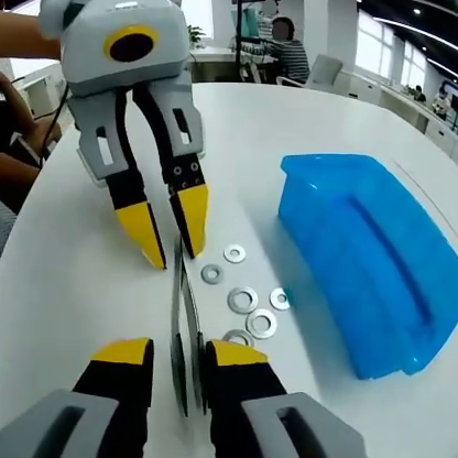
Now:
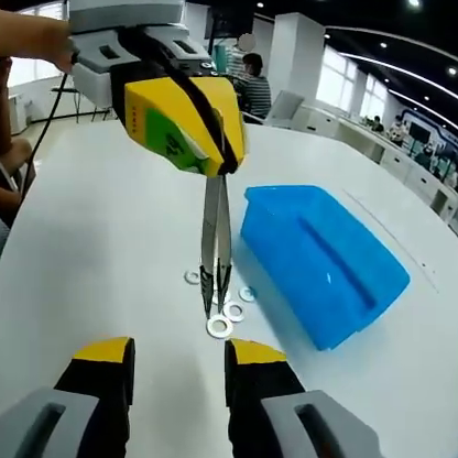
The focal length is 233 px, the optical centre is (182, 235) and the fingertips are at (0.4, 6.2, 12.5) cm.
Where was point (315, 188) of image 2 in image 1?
[368, 158]
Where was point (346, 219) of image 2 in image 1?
[404, 198]
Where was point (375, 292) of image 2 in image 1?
[434, 299]
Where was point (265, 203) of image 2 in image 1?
[308, 175]
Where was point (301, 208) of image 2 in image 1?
[351, 183]
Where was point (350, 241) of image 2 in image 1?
[408, 228]
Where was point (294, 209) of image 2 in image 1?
[343, 184]
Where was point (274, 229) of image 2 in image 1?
[318, 210]
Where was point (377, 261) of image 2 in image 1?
[437, 256]
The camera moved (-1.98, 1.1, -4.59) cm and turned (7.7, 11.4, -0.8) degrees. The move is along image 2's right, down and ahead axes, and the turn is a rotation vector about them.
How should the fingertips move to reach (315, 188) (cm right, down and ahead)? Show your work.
Match in image 1: (368, 158)
Lens distortion: too large to triangulate
Depth ≈ 25.3 cm
Right of the camera ≈ 16.6 cm
Down from the camera ≈ -5.8 cm
Offset = (right, down, depth) - fingertips = (16.6, -5.8, 25.3) - (0.4, 6.2, 12.5) = (16.2, -12.0, 12.8) cm
Is that point where the fingertips would close? no
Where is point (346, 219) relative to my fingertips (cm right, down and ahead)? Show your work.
Match in image 1: (404, 198)
Lens distortion: too large to triangulate
Depth ≈ 22.0 cm
Right of the camera ≈ 18.9 cm
Down from the camera ≈ -1.8 cm
Offset = (right, down, depth) - fingertips = (18.9, -1.8, 22.0) - (0.4, 6.2, 12.5) = (18.5, -8.0, 9.5) cm
Is that point where the fingertips would close? no
